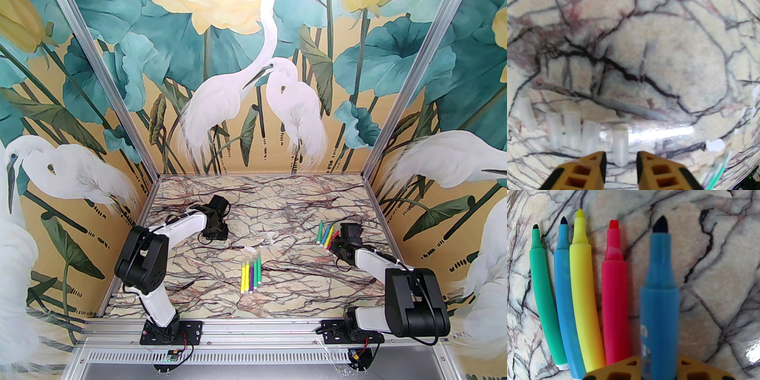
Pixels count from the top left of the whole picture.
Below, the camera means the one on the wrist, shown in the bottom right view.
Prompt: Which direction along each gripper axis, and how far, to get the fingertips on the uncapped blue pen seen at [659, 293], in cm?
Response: Left 0.2 centimetres / up 4.9 centimetres / back 1.2 centimetres.

